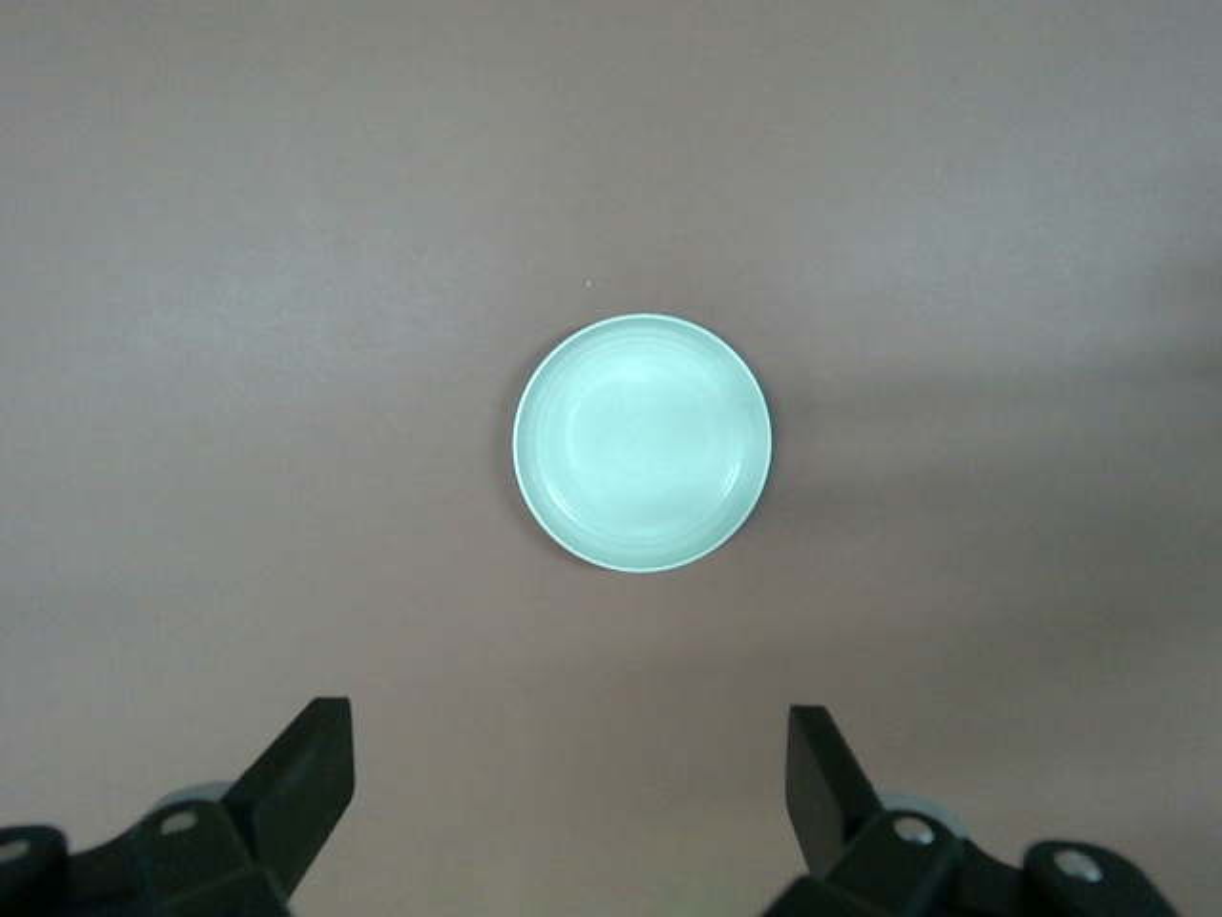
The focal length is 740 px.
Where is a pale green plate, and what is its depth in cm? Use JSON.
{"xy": [642, 430], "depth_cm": 53.6}
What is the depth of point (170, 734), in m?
0.572
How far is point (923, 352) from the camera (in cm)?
52.4
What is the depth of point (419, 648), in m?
0.561
